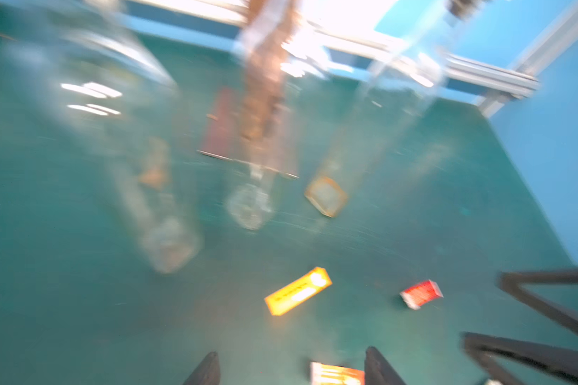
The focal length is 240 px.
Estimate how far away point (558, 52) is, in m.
0.509
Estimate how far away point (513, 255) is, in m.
0.423
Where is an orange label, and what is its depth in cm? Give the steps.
Location: (280, 301)
Edges: (269, 308), (327, 274)
Apparent size = √((327 − 269)² + (308 − 274)²) = 67 px
True size ≈ 8.4 cm
Depth = focal length × true size / apparent size = 240 × 8.4 / 67 = 30.1 cm
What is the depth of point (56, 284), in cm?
22.8
